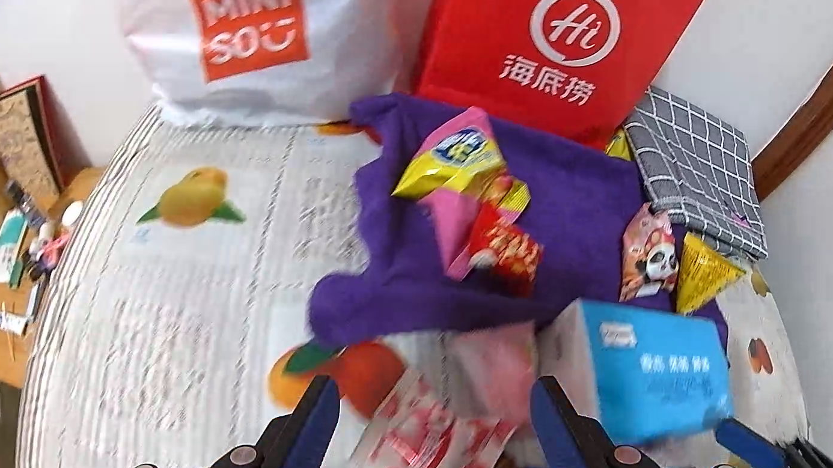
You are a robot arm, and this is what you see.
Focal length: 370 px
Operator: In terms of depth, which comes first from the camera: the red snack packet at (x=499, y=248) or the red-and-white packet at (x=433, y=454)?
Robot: red-and-white packet
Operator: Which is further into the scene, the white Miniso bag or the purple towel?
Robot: purple towel
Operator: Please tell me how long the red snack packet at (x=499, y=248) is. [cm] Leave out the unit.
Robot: 5.3
